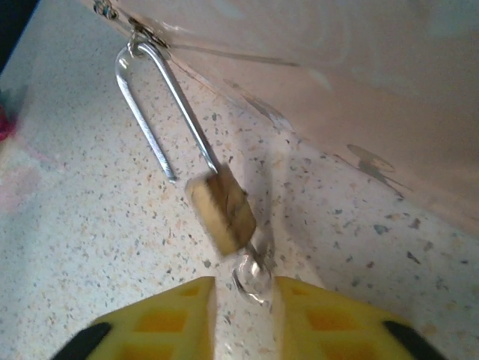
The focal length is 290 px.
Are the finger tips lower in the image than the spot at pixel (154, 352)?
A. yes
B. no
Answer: B.
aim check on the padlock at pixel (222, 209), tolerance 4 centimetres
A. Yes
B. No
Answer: A.
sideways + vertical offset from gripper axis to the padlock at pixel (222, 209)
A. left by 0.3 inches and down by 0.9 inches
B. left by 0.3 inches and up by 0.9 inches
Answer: B.
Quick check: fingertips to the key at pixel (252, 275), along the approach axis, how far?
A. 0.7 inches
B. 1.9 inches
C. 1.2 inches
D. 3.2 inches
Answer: A.
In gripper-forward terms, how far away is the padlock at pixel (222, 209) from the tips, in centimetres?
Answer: 1.1 centimetres
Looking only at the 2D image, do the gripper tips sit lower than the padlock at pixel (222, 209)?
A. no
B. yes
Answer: B.
